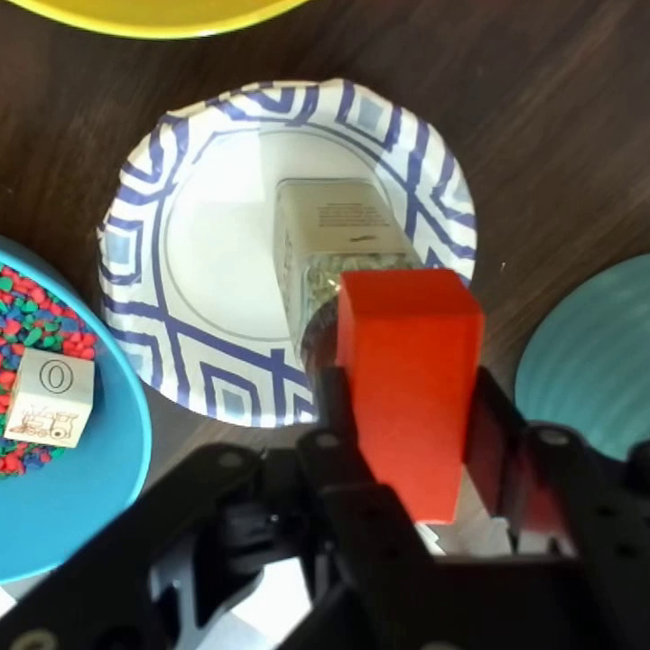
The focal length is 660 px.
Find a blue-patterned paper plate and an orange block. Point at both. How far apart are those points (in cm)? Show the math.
Blue-patterned paper plate: pixel (194, 314), depth ≈ 30.4 cm
Orange block: pixel (411, 319), depth ≈ 14.8 cm
Gap across the image ≈ 7.0 cm
Depth gap = 30.4 - 14.8 = 15.6 cm
Total distance = √(gap across the image² + depth gap²) = √(7.0² + 15.6²) = 17.1 cm
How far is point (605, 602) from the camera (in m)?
0.079
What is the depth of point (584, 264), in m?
0.321
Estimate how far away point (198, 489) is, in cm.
11.0
